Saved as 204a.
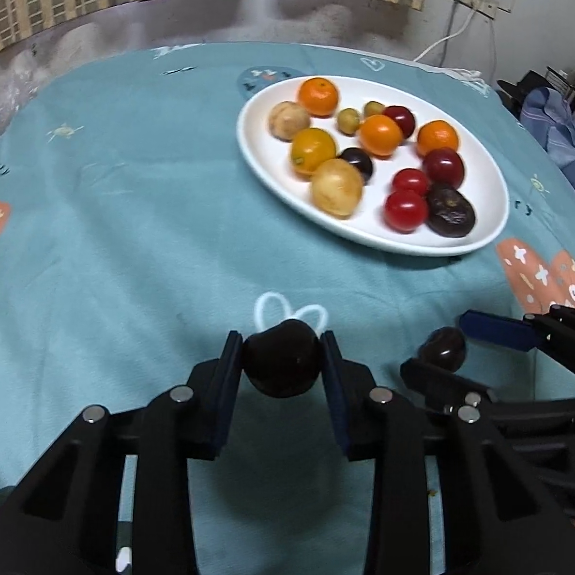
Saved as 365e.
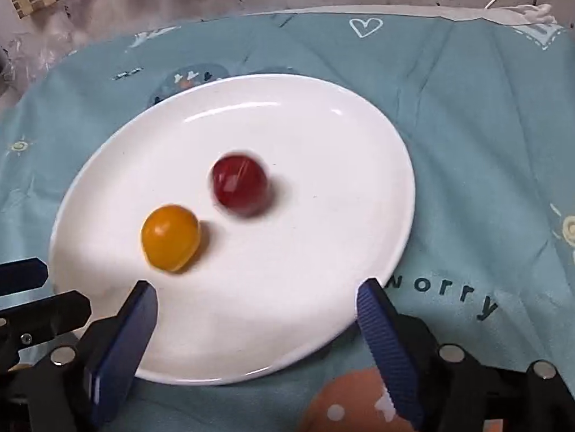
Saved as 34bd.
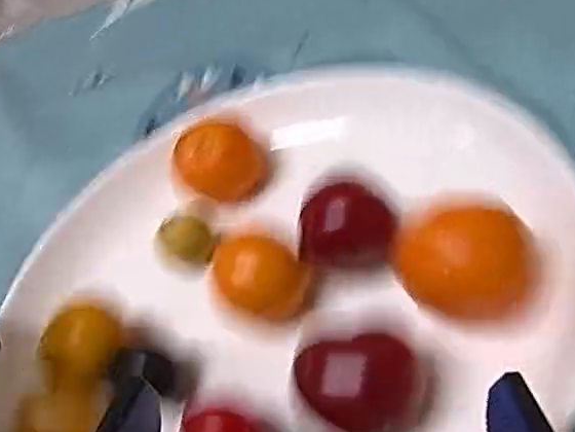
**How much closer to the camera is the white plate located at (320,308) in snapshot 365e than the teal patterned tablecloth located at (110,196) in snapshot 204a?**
3.5 cm

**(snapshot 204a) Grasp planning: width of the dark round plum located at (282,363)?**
about 3.1 cm

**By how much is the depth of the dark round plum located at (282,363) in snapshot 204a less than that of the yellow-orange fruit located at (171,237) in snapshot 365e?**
10.0 cm

